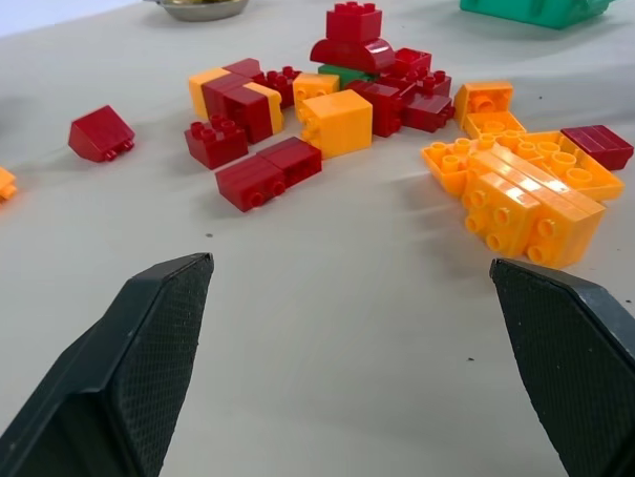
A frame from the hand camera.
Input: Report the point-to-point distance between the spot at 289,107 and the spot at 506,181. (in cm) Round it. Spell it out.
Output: twenty centimetres
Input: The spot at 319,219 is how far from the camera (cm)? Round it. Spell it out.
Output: twenty-three centimetres
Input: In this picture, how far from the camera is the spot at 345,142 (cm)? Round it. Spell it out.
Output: twenty-eight centimetres
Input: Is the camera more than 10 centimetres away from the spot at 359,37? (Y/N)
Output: Y
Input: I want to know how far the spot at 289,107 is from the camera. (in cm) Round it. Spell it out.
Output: thirty-four centimetres
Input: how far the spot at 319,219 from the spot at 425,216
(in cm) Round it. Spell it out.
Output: six centimetres
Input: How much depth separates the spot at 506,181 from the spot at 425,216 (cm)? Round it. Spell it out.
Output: three centimetres
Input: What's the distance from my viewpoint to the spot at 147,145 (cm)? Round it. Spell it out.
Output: thirty-one centimetres
